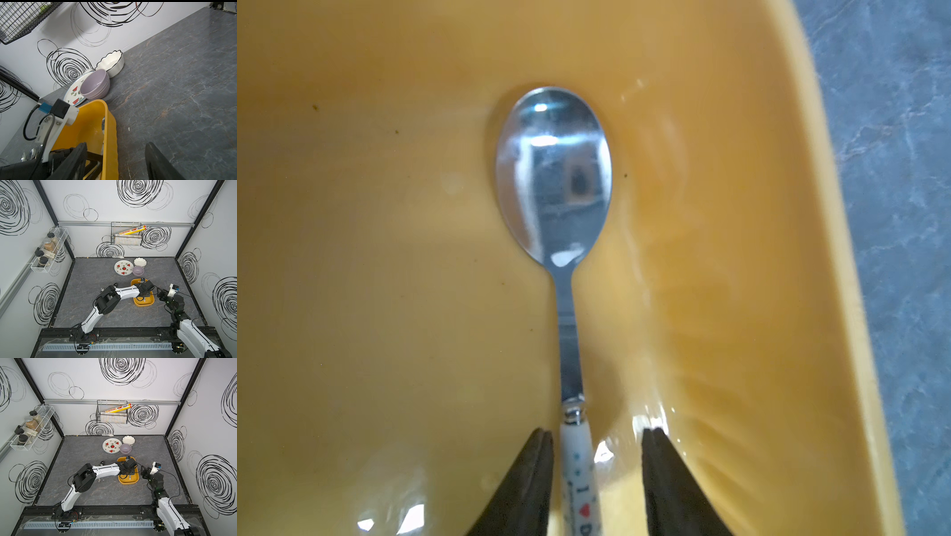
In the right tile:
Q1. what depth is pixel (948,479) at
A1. about 6.8 inches

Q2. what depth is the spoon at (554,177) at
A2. about 3.7 inches

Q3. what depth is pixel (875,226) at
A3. about 6.2 inches

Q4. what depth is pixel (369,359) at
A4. about 3.4 inches

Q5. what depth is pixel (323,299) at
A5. about 3.2 inches

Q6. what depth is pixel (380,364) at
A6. about 3.4 inches

